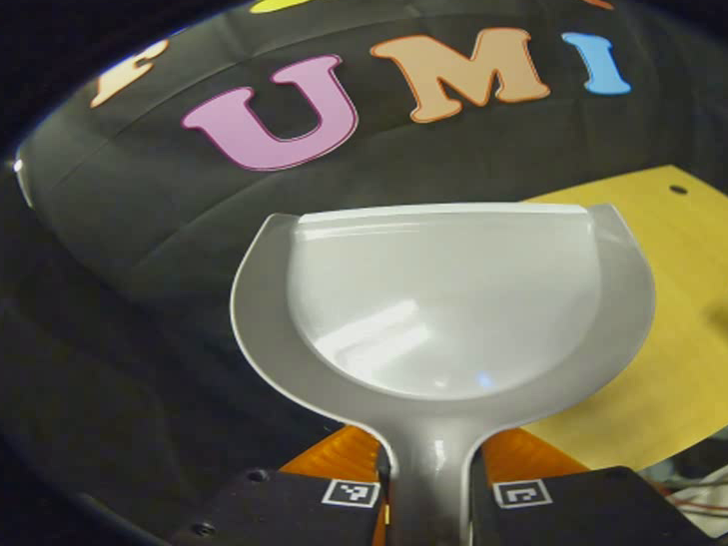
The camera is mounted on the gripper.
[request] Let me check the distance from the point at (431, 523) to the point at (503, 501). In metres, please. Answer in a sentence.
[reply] The segment joining the point at (431, 523) and the point at (503, 501) has a length of 0.040 m.
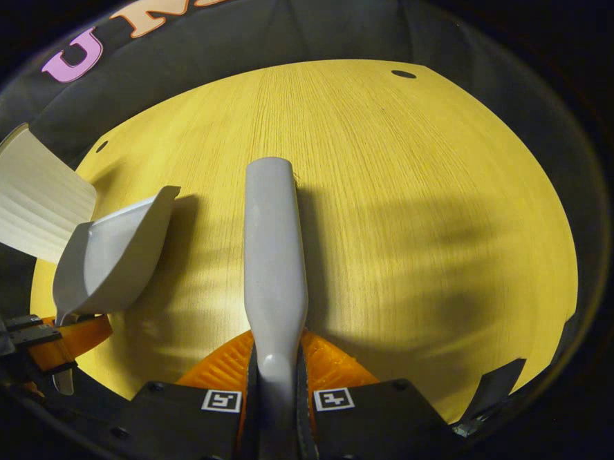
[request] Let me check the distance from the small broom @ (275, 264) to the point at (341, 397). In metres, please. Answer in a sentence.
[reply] The segment joining the small broom @ (275, 264) and the point at (341, 397) has a length of 0.077 m.
